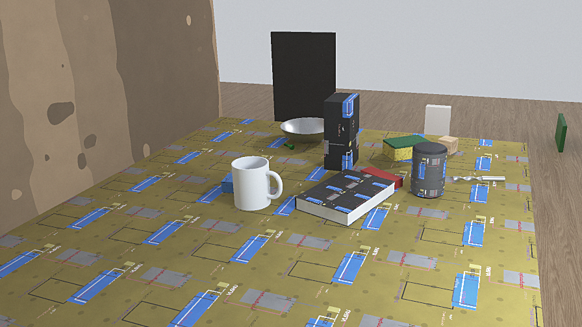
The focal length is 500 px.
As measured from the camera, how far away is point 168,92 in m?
1.47

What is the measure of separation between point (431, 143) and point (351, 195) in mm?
222

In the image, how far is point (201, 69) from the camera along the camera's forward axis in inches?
63.87

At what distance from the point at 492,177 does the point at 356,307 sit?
58.4cm

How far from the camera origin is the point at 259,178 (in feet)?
3.46

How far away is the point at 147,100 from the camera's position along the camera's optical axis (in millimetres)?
1384

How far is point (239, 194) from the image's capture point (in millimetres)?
1070

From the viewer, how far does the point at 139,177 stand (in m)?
1.27

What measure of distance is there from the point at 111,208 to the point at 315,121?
2.275ft

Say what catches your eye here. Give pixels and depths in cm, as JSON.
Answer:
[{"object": "can", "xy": [428, 169], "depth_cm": 107.3}, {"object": "bowl", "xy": [304, 128], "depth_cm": 155.7}, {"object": "cube", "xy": [449, 143], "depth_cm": 133.4}]

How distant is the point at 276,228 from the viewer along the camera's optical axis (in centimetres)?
99.7

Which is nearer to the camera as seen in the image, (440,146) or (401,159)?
(440,146)

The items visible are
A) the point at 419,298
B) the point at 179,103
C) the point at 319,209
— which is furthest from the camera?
the point at 179,103

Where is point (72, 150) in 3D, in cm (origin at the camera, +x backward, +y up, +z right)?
(-115.5, 3.1, -50.4)

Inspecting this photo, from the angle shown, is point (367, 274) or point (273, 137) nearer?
point (367, 274)

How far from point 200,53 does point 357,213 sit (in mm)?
856

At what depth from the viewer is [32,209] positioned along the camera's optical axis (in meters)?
1.07

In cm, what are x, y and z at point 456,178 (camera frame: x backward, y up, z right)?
(-118.1, -3.4, 39.1)
